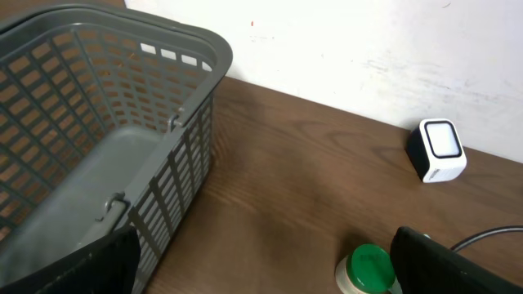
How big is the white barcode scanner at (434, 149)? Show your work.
Physical size ~ 14.0 cm
Edges: (423, 120), (446, 181)
Apparent size = sqrt((446 - 423)**2 + (181 - 120)**2) = 65 px
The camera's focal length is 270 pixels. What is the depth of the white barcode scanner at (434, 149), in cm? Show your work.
Distance from the camera = focal length * physical size / apparent size = 270 * 14.0 / 65 = 58.2 cm
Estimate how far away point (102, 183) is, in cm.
48.7
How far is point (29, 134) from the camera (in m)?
0.392
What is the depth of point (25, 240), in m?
0.419
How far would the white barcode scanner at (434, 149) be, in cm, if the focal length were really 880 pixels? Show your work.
Distance from the camera = focal length * physical size / apparent size = 880 * 14.0 / 65 = 189.5 cm
